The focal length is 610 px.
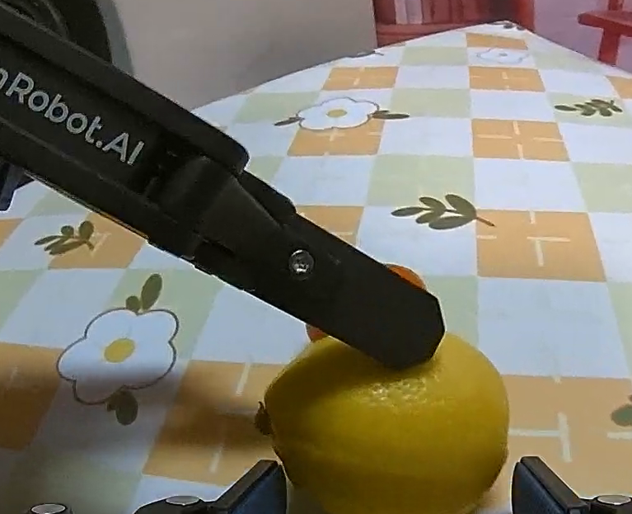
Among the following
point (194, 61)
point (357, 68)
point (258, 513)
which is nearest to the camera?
point (258, 513)

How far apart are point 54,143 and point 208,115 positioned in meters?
0.379

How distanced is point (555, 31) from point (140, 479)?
76.0cm

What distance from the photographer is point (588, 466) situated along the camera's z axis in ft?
0.550

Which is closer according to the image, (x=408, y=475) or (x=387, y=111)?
(x=408, y=475)

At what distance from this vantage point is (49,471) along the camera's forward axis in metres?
0.199

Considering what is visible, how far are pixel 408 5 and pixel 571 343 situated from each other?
669 mm

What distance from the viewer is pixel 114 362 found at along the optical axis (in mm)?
242

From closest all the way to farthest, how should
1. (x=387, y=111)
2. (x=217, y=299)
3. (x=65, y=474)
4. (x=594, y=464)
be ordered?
(x=594, y=464) → (x=65, y=474) → (x=217, y=299) → (x=387, y=111)

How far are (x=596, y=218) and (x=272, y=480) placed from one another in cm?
22.1

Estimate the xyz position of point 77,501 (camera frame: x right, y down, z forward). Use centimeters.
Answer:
(-8.4, 8.0, 18.7)

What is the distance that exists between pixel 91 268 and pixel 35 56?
0.240m

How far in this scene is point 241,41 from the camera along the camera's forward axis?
1.184 m

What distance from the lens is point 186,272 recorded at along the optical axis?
0.934ft

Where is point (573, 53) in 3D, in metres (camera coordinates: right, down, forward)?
(0.222, -0.187, 0.494)

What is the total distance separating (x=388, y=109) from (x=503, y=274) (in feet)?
0.631

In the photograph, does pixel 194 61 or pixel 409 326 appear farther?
pixel 194 61

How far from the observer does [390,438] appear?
4.59 inches

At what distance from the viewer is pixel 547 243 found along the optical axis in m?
0.263

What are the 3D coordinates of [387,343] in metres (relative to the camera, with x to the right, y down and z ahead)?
(0.014, 0.017, 0.121)

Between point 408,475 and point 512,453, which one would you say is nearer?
point 408,475

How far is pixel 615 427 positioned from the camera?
6.97 inches

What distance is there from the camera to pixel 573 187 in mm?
299
